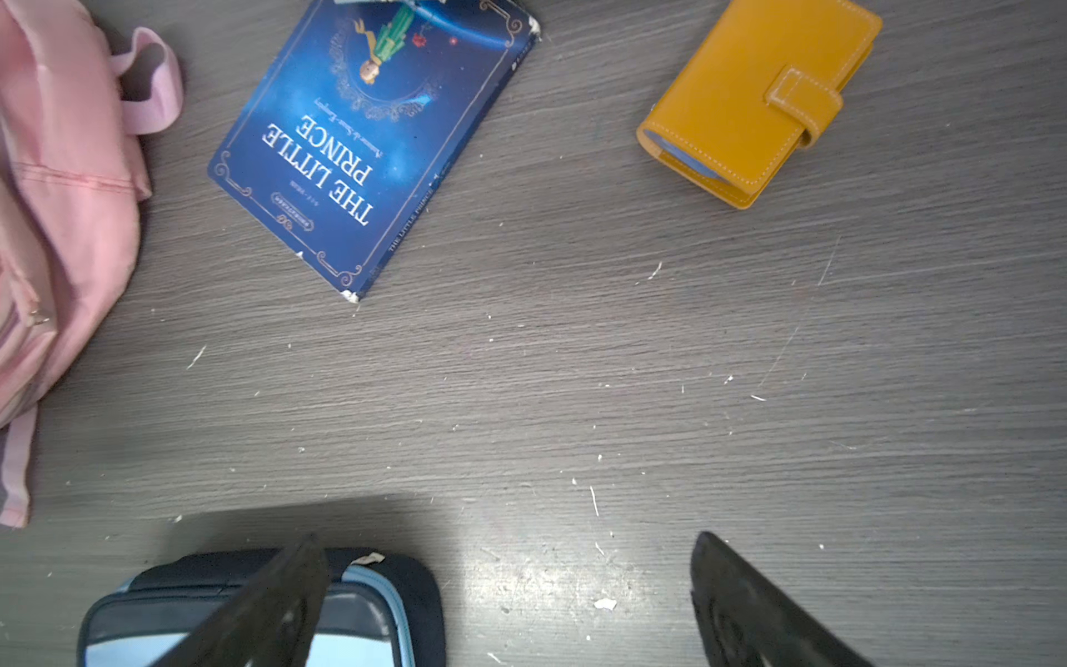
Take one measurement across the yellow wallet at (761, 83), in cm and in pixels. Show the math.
Physical size ≈ 7.9 cm
Edges: (704, 41), (824, 130)
Apparent size = √((824 − 704)² + (130 − 41)²) = 149 px
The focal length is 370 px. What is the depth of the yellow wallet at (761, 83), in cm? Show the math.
Distance = focal length × physical size / apparent size = 370 × 7.9 / 149 = 19.6 cm
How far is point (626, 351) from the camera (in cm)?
22.9
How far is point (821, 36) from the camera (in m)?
0.20
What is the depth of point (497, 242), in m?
0.25
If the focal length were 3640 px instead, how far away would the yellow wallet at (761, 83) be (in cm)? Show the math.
Distance = focal length × physical size / apparent size = 3640 × 7.9 / 149 = 193.0 cm
